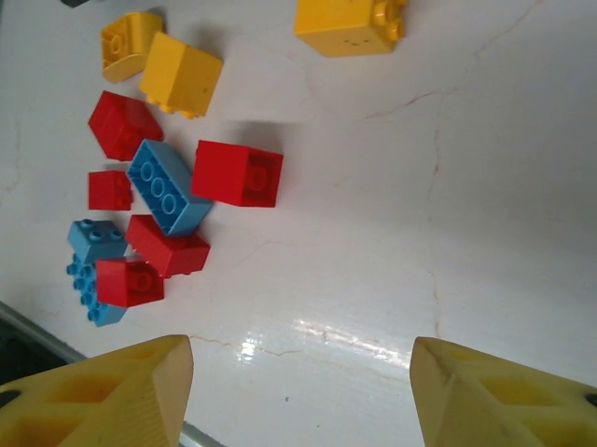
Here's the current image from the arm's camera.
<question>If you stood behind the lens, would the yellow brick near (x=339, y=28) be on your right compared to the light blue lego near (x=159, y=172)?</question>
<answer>Yes</answer>
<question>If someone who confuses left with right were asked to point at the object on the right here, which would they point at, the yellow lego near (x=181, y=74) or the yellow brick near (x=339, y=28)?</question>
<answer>The yellow lego</answer>
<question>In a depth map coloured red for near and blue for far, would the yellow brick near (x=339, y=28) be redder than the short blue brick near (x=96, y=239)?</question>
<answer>Yes</answer>
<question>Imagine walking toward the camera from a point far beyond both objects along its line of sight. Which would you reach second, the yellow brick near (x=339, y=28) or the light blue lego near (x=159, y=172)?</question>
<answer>The yellow brick</answer>
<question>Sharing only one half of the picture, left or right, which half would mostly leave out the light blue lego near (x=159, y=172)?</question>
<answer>Right</answer>
